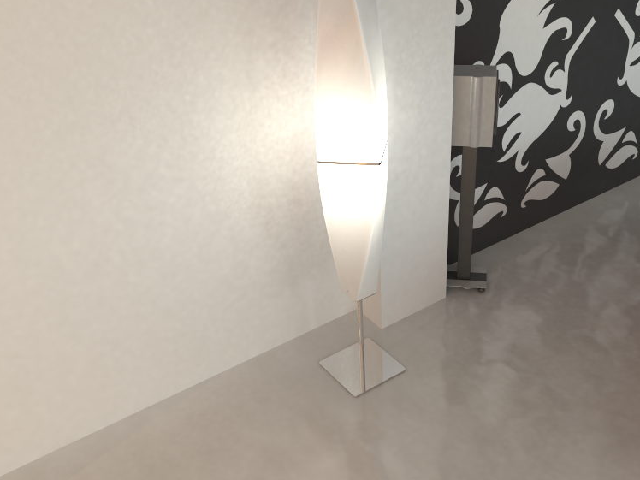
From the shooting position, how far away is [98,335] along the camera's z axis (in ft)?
9.61

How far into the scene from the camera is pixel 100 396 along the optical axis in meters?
3.05

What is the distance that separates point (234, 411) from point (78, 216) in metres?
1.05

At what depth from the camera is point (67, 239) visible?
2.69 m

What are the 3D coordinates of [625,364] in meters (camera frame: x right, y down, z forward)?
(1.33, 0.54, 3.24)

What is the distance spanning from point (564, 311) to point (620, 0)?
164cm

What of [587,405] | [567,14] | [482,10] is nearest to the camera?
[587,405]

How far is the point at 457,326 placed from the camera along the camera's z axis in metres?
3.53

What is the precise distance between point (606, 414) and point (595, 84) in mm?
1876

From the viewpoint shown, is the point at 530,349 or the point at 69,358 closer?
the point at 69,358

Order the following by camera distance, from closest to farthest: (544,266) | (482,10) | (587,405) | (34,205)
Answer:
(34,205), (587,405), (482,10), (544,266)

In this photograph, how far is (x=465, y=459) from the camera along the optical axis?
2857mm

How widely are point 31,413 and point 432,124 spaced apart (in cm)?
196

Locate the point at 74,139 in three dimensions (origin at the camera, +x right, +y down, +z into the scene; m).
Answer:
(-0.81, -0.33, 2.56)

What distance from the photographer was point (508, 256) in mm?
4004

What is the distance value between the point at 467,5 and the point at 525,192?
3.92 feet

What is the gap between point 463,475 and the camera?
280 cm

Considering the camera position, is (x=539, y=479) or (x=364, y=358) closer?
(x=539, y=479)

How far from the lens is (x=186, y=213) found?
292cm

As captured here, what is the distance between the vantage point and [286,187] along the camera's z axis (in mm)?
3140

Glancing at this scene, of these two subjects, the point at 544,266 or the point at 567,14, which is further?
the point at 544,266

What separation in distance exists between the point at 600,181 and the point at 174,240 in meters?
2.71

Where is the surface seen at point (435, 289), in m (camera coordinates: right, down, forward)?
(0.56, 0.24, 3.66)
